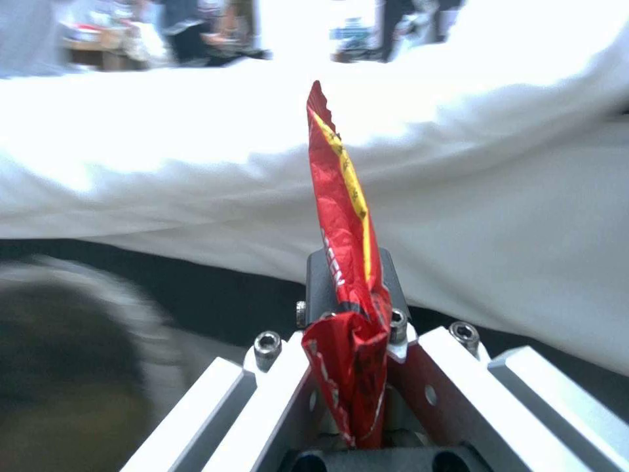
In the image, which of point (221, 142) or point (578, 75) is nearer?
point (578, 75)

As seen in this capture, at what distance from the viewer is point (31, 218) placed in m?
0.551

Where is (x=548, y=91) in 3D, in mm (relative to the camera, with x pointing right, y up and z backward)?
(204, 99, -276)

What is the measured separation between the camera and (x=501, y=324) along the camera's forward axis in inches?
13.85

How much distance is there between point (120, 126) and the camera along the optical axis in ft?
1.564

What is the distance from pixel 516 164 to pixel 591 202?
0.240 ft

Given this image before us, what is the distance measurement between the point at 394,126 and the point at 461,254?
0.416 feet

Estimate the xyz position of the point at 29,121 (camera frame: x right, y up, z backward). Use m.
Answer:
(-0.486, 0.153, -0.534)

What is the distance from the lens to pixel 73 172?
0.494 meters

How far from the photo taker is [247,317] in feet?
1.830

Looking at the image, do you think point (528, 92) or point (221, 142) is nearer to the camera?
point (528, 92)

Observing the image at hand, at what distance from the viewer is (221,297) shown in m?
0.566

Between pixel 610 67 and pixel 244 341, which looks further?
pixel 244 341

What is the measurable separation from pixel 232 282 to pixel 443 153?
0.374 m

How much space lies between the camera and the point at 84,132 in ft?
1.627

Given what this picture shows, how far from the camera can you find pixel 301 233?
0.413m

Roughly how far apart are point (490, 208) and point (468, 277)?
6.1cm

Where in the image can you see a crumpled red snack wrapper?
(343, 248)
